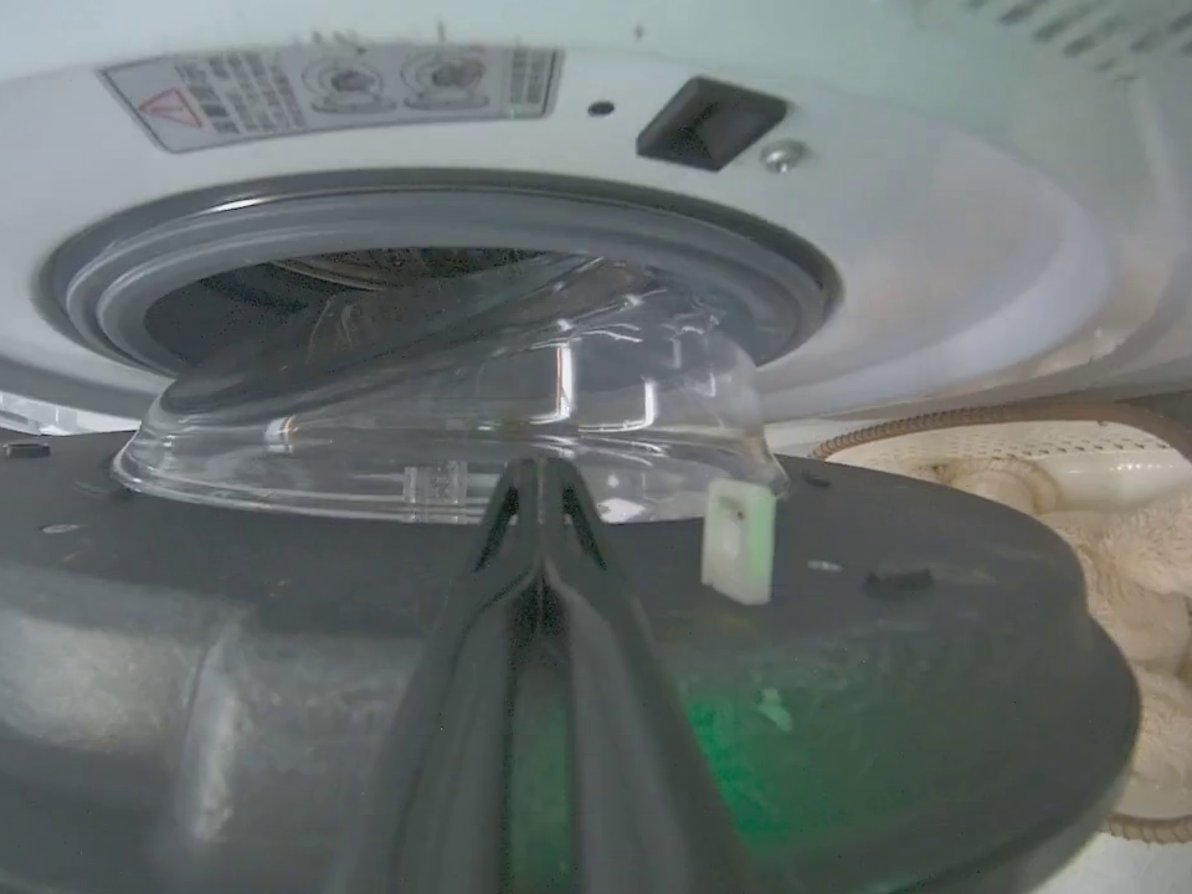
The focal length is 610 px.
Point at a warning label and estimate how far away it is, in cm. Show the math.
Pixel: (330, 83)
Endpoints: (126, 108), (561, 66)
Apparent span = sqrt((561 - 126)**2 + (108 - 66)**2) = 437 px
True span ~ 7.5 cm
Depth = focal length * true span / apparent span = 610 * 7.5 / 437 = 10.5 cm
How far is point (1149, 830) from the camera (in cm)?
29.1
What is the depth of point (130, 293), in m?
0.168
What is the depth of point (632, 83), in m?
0.100
